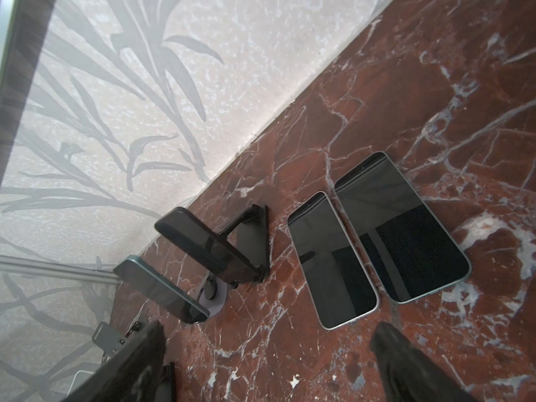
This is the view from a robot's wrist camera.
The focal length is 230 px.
### In this frame, does nudging the gripper right put more distance between it and the teal-edged phone? (Y/N)
Y

### which is farther from the gripper fingertips, the black phone stand located at <251, 240> or the round-based stand located at <214, 295>?
the round-based stand

